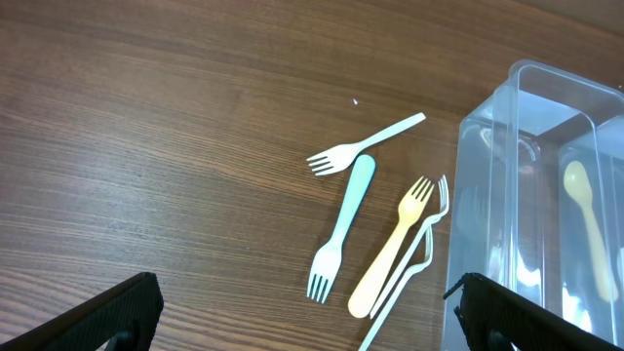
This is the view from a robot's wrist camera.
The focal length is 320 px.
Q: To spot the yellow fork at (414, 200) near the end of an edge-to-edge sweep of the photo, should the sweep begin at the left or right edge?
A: left
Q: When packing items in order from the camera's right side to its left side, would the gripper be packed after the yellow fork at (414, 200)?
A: yes
